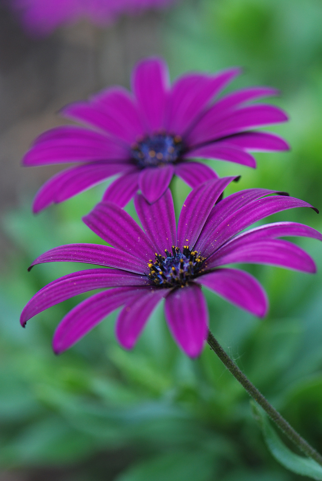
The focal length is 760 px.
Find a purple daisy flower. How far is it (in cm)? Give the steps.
Position in the image: (172, 263)
Edges: (23, 311), (314, 230)
Size in pixels = sqrt((314 - 23)**2 + (311 - 230)**2) = 302 px
Actual size ~ 6.2 cm
Depth = focal length * actual size / size in pixels = 760 * 6.2 / 302 = 15.6 cm
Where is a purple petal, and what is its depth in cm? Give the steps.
Position in the image: (77, 288)
Edges: (21, 313), (144, 275)
Size in pixels = sqrt((144 - 21)**2 + (313 - 275)**2) = 129 px
Actual size ~ 2.6 cm
Depth = focal length * actual size / size in pixels = 760 * 2.6 / 129 = 15.3 cm
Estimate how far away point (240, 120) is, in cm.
19.7
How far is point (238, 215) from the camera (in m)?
0.159
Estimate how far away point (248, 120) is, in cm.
19.5
